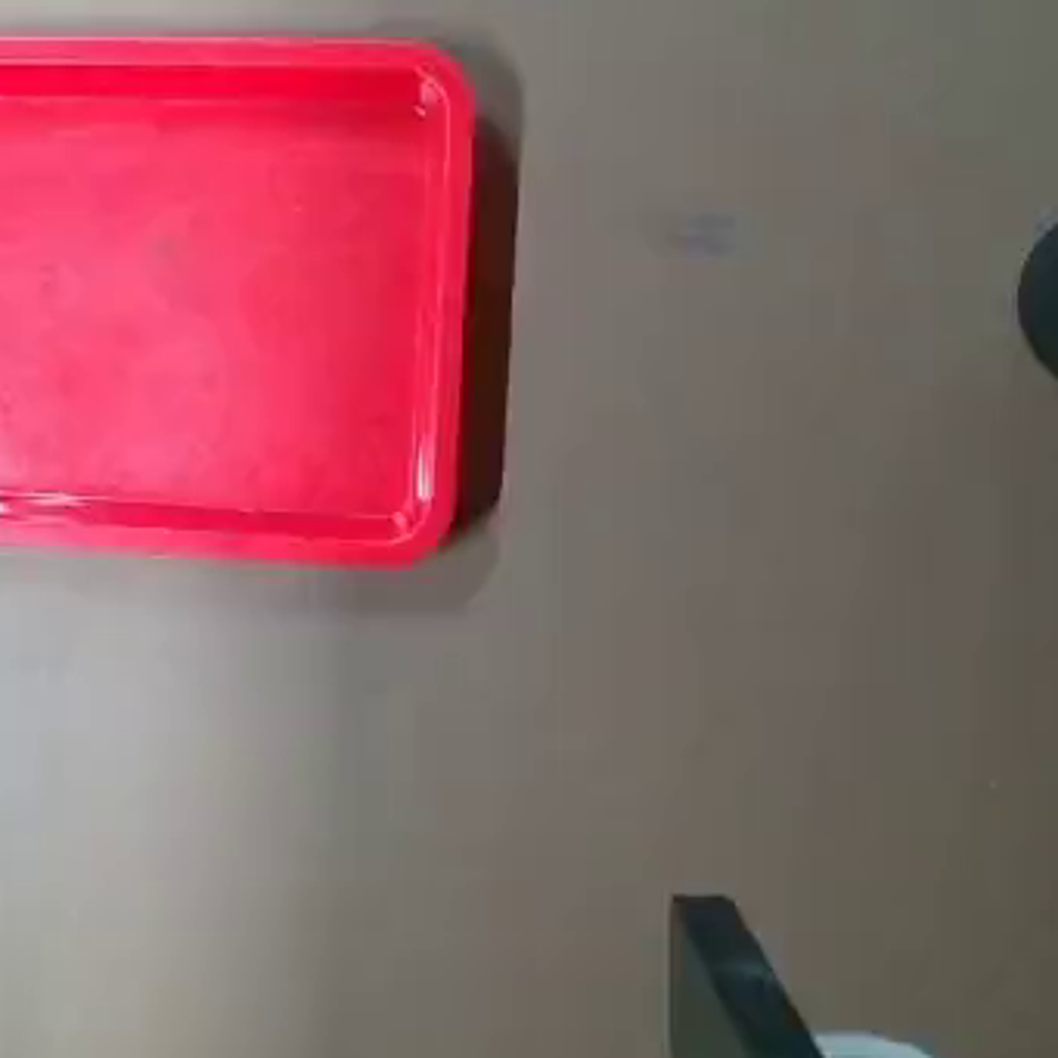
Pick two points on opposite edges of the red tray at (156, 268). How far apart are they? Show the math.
Physical size ≈ 26.0 cm
Edges: (159, 41), (159, 550)
Apparent size = 550 - 41 = 509 px
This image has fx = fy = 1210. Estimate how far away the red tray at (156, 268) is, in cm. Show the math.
Depth = focal length × physical size / apparent size = 1210 × 26.0 / 509 = 61.8 cm
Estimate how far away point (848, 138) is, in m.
0.606
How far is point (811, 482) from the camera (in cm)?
62.1
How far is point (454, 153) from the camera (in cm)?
59.6
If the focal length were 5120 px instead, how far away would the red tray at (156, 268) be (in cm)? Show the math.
Depth = focal length × physical size / apparent size = 5120 × 26.0 / 509 = 261.5 cm
